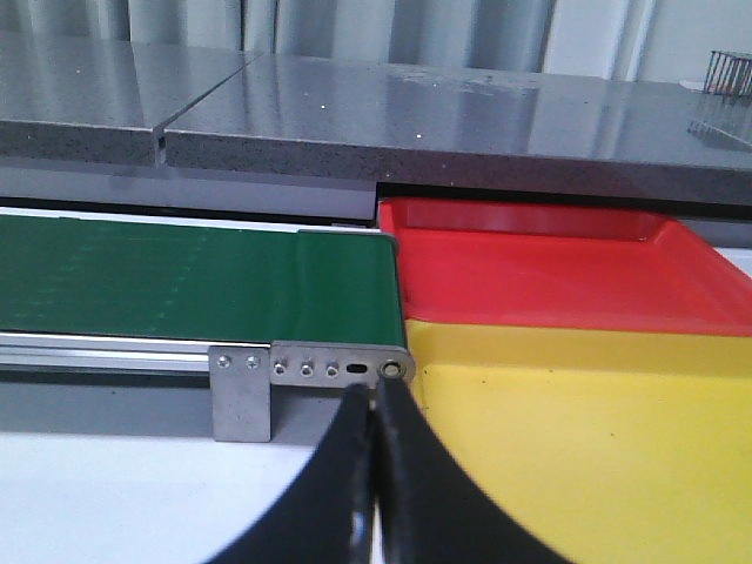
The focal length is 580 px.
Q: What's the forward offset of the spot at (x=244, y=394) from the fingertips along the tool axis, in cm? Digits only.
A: 18.6
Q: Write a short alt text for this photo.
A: A dark pointed gripper in front of a green conveyor-like surface, with a red tray and a yellow tray beside it.
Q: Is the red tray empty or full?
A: It looks empty
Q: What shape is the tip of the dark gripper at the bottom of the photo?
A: It narrows upward to a point, like a triangle.
